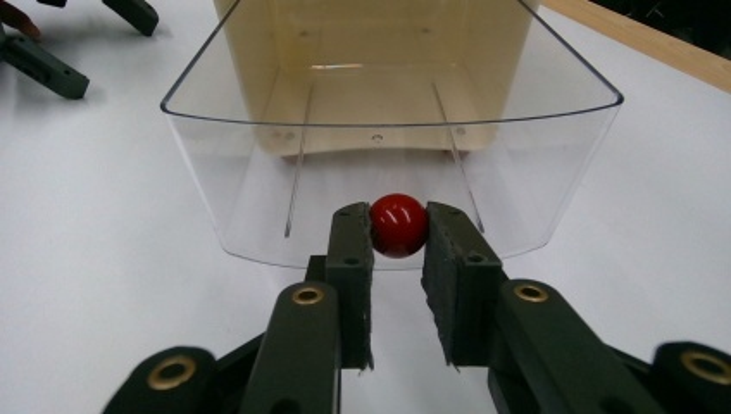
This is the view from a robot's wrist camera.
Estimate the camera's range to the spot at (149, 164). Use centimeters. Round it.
Approximately 22 cm.
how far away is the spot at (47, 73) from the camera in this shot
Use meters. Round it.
The camera is 0.24 m from the spot at (47, 73).
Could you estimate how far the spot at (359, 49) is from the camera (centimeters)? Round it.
I'd estimate 28 cm.
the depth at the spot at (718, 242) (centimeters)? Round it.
That's 18 cm.
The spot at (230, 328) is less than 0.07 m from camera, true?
nope
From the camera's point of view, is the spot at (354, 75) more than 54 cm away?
nope
